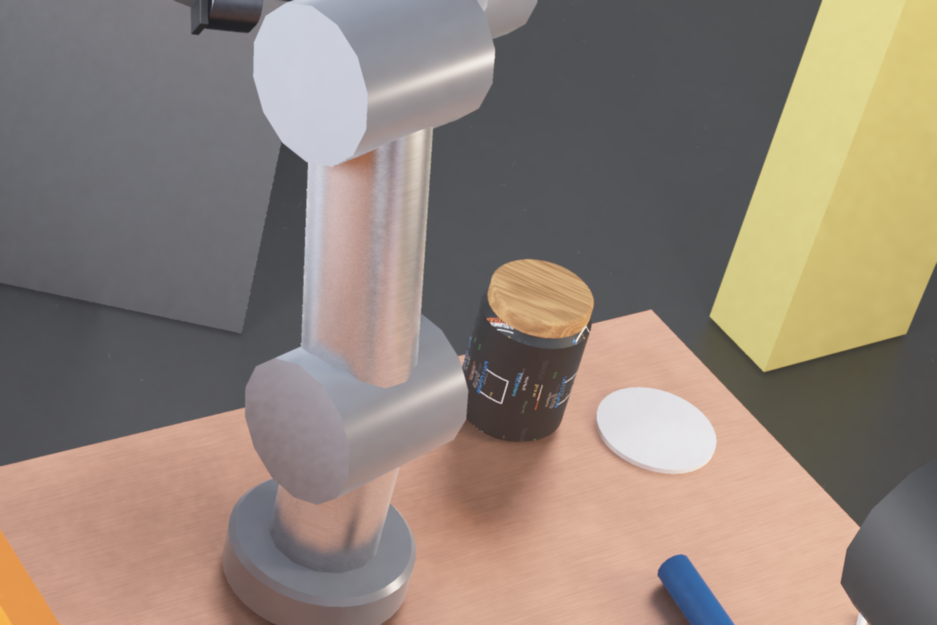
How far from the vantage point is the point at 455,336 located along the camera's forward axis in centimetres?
285.7

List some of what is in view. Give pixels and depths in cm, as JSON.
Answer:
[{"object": "jar", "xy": [526, 350], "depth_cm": 165.5}]

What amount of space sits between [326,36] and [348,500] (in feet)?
1.05

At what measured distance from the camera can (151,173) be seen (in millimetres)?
2640

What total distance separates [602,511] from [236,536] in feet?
0.94

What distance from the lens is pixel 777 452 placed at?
1.77 m

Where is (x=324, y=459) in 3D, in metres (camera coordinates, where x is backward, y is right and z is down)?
(-1.432, -0.087, 0.089)

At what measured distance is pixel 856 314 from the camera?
2.97 meters

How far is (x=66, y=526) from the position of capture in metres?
1.55

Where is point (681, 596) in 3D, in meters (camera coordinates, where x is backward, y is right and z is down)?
(-1.597, 0.144, 0.191)

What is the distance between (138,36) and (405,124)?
1251 mm

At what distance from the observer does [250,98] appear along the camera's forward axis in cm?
257.3

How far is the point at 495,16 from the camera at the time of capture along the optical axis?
5.486 feet

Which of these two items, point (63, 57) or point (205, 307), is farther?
point (205, 307)

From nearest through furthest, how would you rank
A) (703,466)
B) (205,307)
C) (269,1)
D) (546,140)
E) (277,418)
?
(277,418)
(703,466)
(269,1)
(205,307)
(546,140)

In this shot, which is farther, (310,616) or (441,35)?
(310,616)

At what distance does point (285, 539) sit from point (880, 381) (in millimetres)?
1594

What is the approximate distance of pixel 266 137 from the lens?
2602 mm
